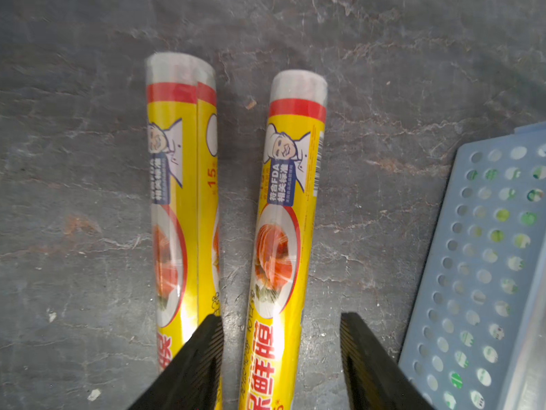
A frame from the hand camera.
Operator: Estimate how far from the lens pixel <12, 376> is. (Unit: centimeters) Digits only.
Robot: 15.3
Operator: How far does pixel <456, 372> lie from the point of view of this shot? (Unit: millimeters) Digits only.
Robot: 165
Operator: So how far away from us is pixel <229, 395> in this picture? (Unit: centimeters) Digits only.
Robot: 18.7
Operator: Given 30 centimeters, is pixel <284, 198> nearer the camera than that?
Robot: yes
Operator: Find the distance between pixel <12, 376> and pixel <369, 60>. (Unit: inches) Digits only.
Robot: 13.1
